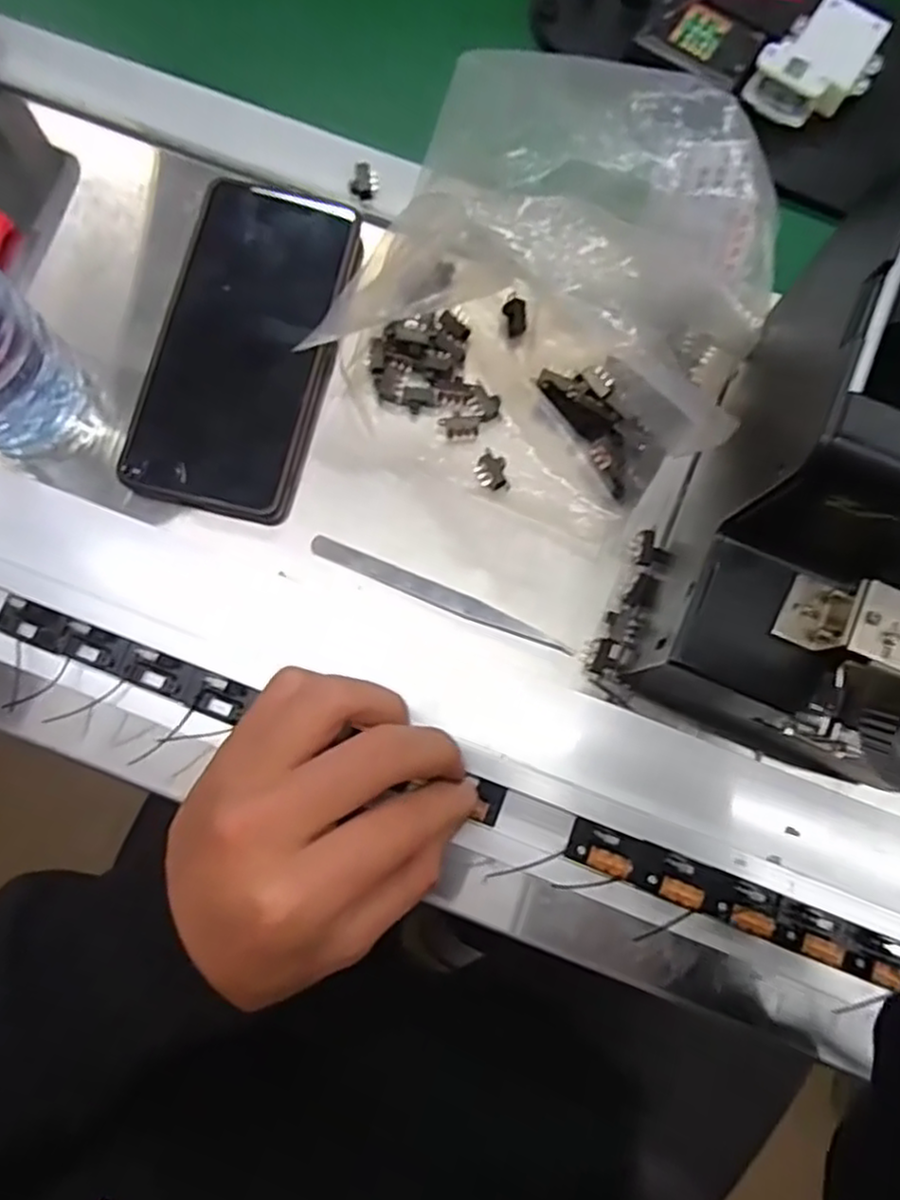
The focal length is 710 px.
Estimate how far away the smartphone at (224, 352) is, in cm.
34.1
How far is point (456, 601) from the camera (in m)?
0.326
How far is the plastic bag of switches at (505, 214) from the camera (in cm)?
31.5
